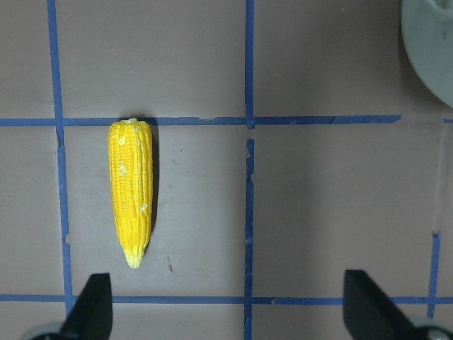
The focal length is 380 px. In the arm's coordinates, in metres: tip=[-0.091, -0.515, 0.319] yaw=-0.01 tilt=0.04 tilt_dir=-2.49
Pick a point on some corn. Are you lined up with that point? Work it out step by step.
Corn: at (129, 136)
Spot straight below the gripper: (213, 155)
Gap right in the picture ≈ -0.095 m
Gap up in the picture ≈ 0.030 m
Picture right, in the arm's axes = (cos(yaw), sin(yaw)) = (cos(-0.01), sin(-0.01)) = (1.000, -0.010)
Picture up, in the arm's axes = (-sin(yaw), cos(yaw)) = (0.010, 1.000)
Move = gap right * picture right + gap up * picture up = -0.095 * (1.000, -0.010) + 0.030 * (0.010, 1.000) = (-0.095, 0.031) m
Goal = tip + move = (-0.091, -0.515) + (-0.095, 0.031) = (-0.186, -0.484) m
Distance to move = sqrt((-0.095)^2 + 0.031^2) = 0.100 m
Lined up (within 0.02 m)? 0.100 >= 0.02, so no
